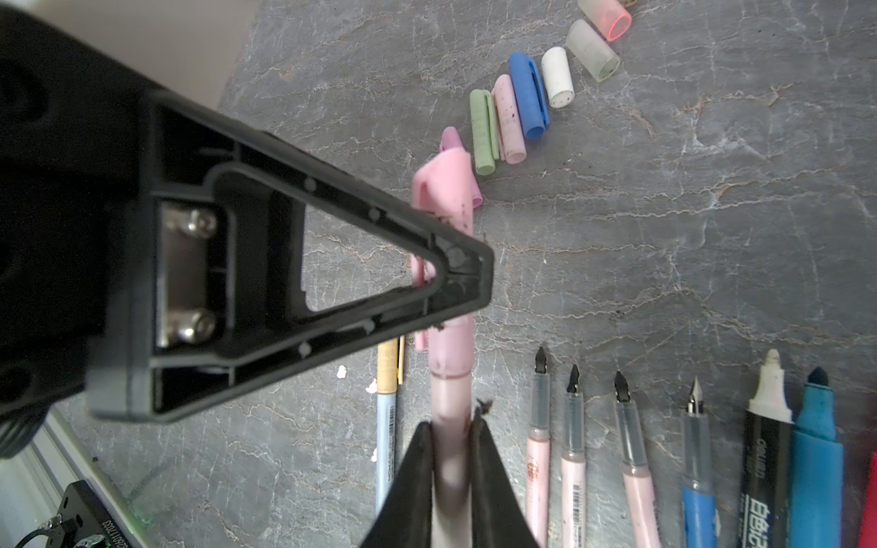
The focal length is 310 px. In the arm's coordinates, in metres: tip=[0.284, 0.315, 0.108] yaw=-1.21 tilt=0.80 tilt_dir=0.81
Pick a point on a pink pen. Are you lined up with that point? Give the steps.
Pink pen: pixel (450, 399)
Where the gripper would land, going straight down: (515, 398)
Gap right in the picture ~ 0.006 m, after correcting for the viewing angle (in raw pixels, the point is left of the landing spot)
Gap up in the picture ~ 0.014 m
Picture right, in the arm's axes = (cos(yaw), sin(yaw)) = (cos(-1.21), sin(-1.21)) = (0.353, -0.936)
Picture up, in the arm's axes = (-sin(yaw), cos(yaw)) = (0.936, 0.353)
Move = gap right * picture right + gap up * picture up = 0.006 * (0.353, -0.936) + 0.014 * (0.936, 0.353) = (0.015, -0.001) m
Target = tip + move = (0.284, 0.315) + (0.015, -0.001) = (0.299, 0.314) m
Length of the move = sqrt(0.015**2 + (-0.001)**2) = 0.015 m
Lined up (within 0.02 m)? 0.015 < 0.02, so yes
